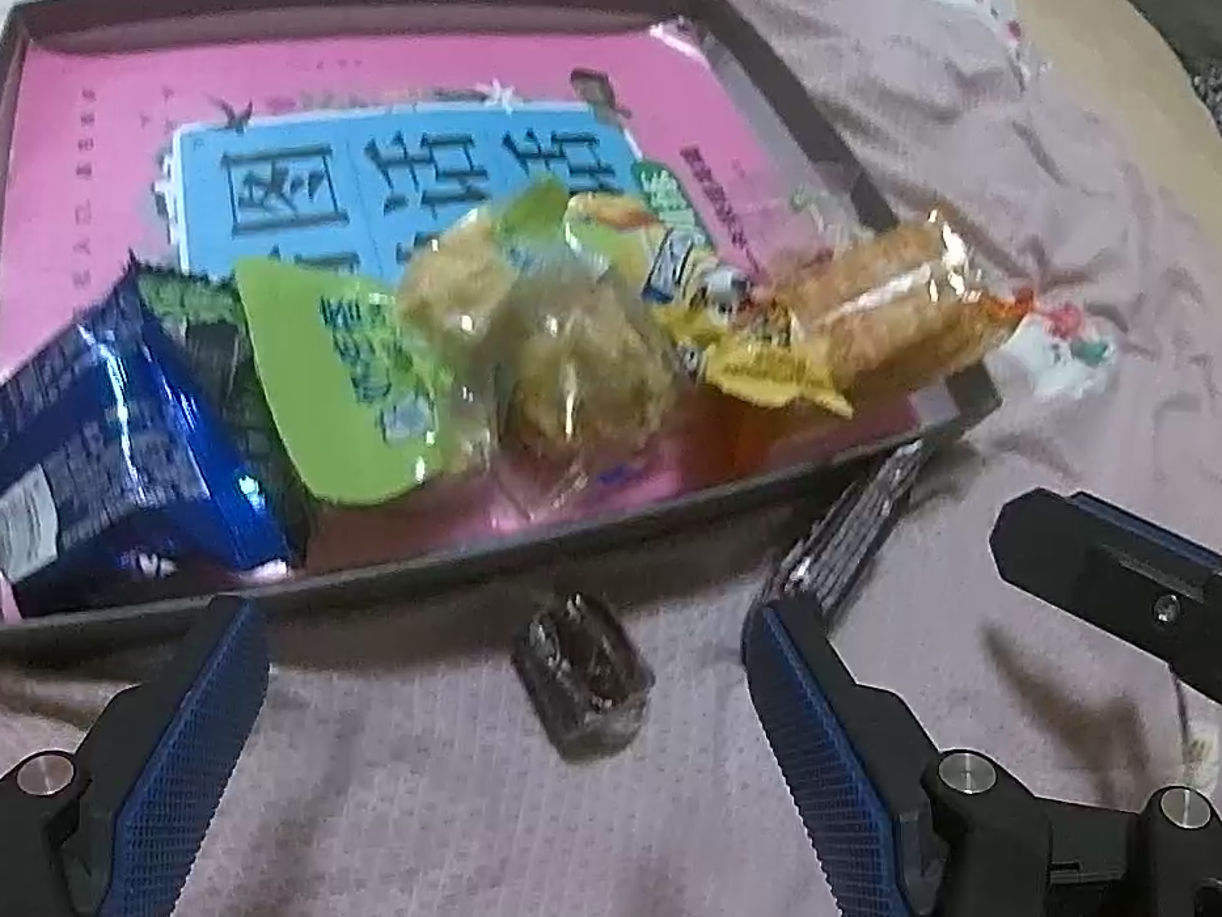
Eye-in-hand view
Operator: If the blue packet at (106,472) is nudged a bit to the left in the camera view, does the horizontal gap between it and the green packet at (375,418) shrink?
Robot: No.
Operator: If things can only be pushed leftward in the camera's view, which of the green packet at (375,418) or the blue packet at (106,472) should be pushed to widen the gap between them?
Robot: The blue packet.
